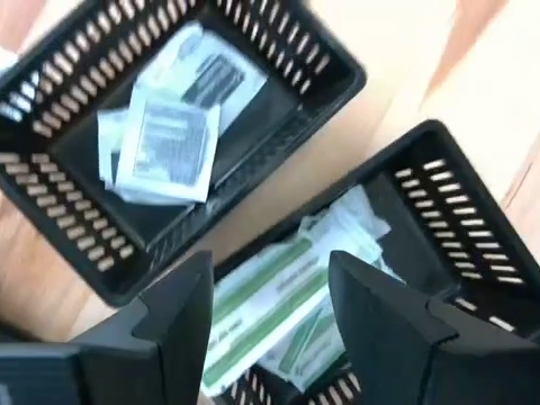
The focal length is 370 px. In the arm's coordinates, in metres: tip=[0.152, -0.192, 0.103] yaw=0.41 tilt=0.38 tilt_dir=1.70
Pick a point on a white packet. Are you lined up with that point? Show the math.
White packet: pixel (200, 72)
Going straight down, the gripper lands at: (251, 249)
Error right in the image ≈ -0.023 m
Error up in the image ≈ 0.097 m
Image right, in the arm's axes = (cos(yaw), sin(yaw)) = (cos(0.41), sin(0.41)) = (0.917, 0.399)
Image up, in the arm's axes = (-sin(yaw), cos(yaw)) = (-0.399, 0.917)
Move = error right × image right + error up × image up = -0.023 × (0.917, 0.399) + 0.097 × (-0.399, 0.917) = (-0.060, 0.080) m
Goal = tip + move = (0.152, -0.192) + (-0.060, 0.080) = (0.092, -0.112) m
Distance to move = √((-0.060)² + 0.080²) = 0.100 m
Lined up (within 0.02 m)? 0.100 ≥ 0.02, so no
